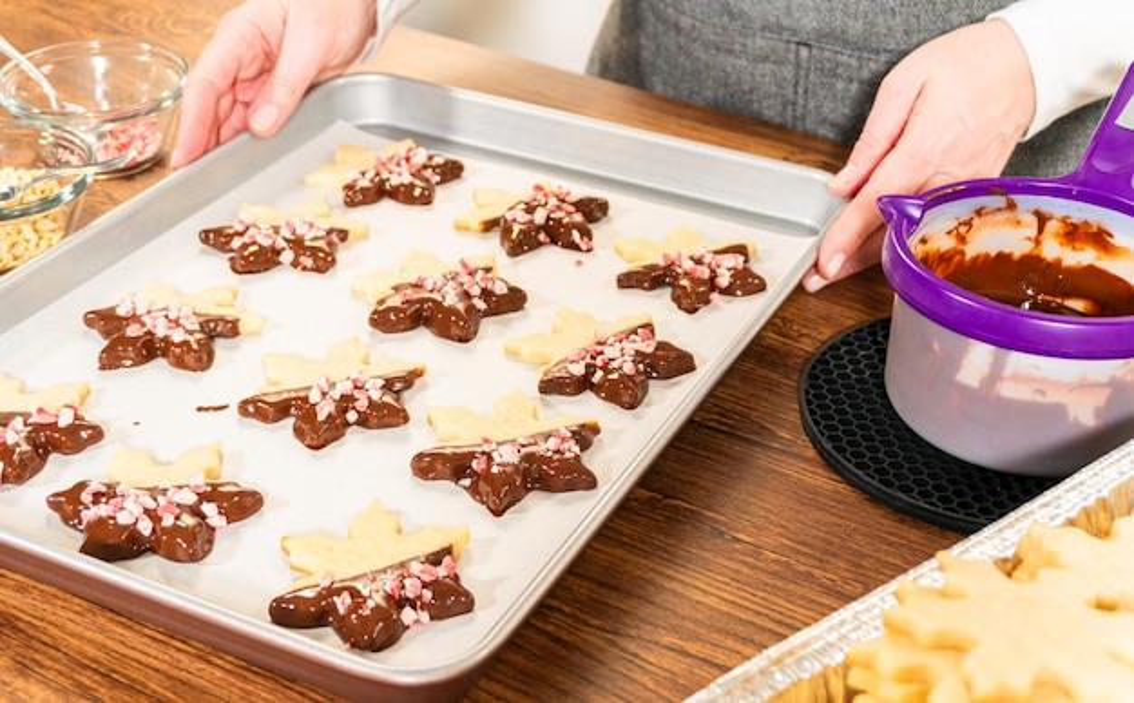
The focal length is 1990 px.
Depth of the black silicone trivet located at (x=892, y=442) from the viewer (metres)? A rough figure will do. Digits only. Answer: 1.08
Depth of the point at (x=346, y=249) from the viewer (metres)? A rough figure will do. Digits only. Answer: 1.27
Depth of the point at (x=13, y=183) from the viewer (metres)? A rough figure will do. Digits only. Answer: 1.23
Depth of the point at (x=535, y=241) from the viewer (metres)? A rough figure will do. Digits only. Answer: 1.26
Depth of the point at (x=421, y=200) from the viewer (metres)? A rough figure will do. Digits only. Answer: 1.31
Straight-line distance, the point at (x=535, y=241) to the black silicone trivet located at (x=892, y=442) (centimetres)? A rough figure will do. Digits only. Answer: 29
